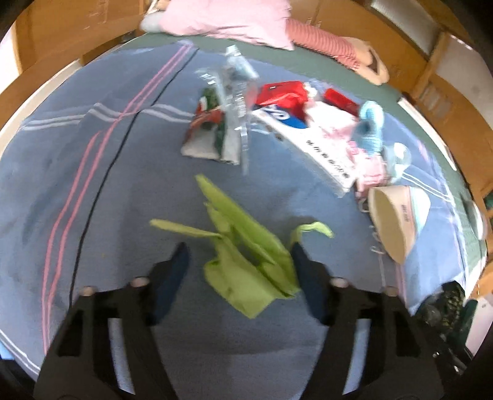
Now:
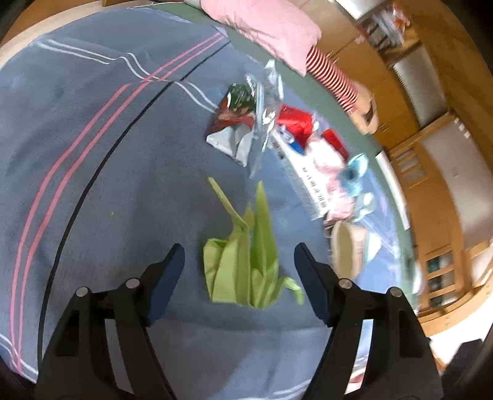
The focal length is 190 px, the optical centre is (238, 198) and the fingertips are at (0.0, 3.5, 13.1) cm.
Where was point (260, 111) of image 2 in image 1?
[223, 99]
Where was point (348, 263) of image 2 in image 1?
[398, 235]
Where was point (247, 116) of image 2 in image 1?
[214, 110]
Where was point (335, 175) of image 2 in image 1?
[348, 136]
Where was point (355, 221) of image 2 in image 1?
[394, 181]
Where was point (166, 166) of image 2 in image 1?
[149, 194]
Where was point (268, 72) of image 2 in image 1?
[228, 57]
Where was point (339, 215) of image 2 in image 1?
[371, 180]
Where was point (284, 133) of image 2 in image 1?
[274, 112]
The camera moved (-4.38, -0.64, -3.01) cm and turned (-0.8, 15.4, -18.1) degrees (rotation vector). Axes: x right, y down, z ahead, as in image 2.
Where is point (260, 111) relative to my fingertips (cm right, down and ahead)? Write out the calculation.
Match in image 1: (223, 99)
Lens distortion: large, but it has little effect on this depth
With the camera's turn undone = (223, 99) rotated by (0.8, -15.4, 18.1) degrees = (204, 84)
Shift in x = 204 - 260 = -56 px
Pixels from centre = 204 - 238 = -34 px
Depth = (focal length · move right - pixels from centre · move ahead) / shift = (190 · (-4.38) - (-34) · (-3.01)) / (-56) = (-832.2 - 102.34) / (-56) = -934.54 / (-56) = 16.7 cm
Right of the camera ≈ 2.1 cm
Down from the camera ≈ -8.3 cm
From the fingertips = (right, down, depth) - fingertips = (2.1, -8.3, 16.7) - (0.0, 3.5, 13.1) = (2.1, -11.8, 3.6) cm
Between the fingers? no
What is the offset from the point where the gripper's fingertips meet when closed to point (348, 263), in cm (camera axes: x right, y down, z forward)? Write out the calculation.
Match in image 1: (398, 235)
Lens distortion: too large to triangulate
Depth by eye ≈ 21.0 cm
Right of the camera ≈ 14.7 cm
Down from the camera ≈ 8.7 cm
From the fingertips = (right, down, depth) - fingertips = (14.7, 8.7, 21.0) - (0.0, 3.5, 13.1) = (14.7, 5.2, 7.9) cm
Between the fingers? no
